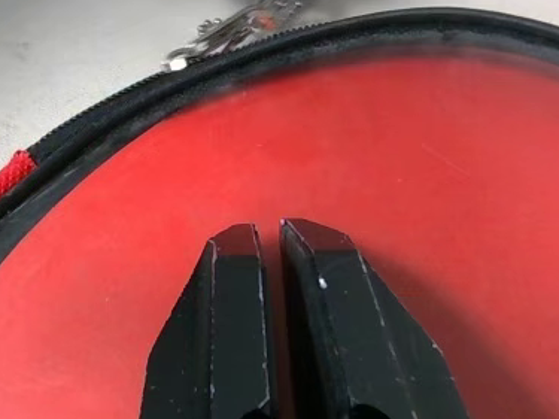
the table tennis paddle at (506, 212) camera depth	111 mm
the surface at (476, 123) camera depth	120 mm
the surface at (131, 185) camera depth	115 mm
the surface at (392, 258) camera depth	106 mm
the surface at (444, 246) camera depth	108 mm
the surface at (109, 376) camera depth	98 mm
